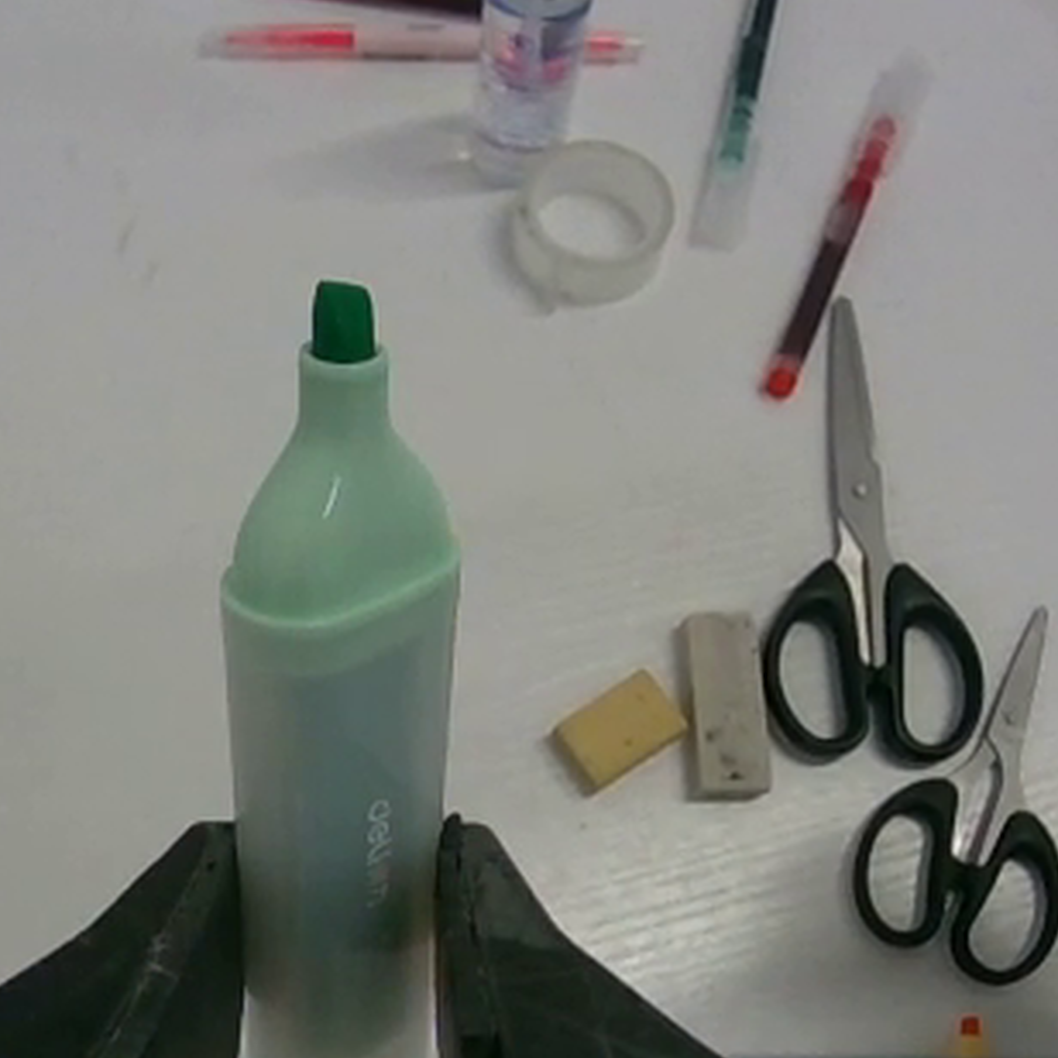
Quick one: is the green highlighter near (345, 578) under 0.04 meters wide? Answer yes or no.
Yes.
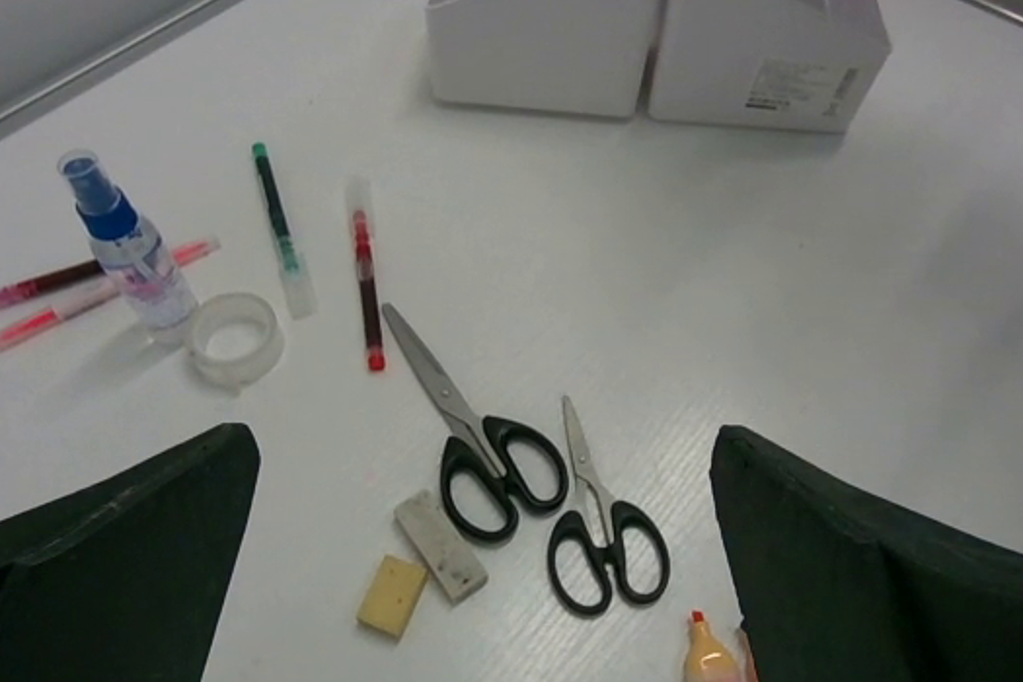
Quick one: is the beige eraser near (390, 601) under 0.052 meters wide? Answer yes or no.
Yes.
